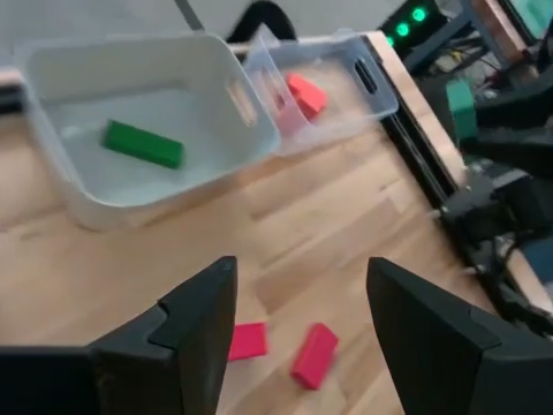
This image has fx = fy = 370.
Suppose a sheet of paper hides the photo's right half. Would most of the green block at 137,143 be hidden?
no
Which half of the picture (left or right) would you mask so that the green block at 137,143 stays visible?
right
